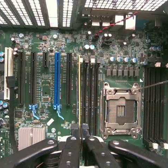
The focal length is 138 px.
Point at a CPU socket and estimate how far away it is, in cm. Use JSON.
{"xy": [120, 109], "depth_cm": 24.9}
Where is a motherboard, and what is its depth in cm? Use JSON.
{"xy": [45, 87], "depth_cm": 24.3}
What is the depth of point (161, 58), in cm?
25.5
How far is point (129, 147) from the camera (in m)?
0.095
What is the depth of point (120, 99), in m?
0.248
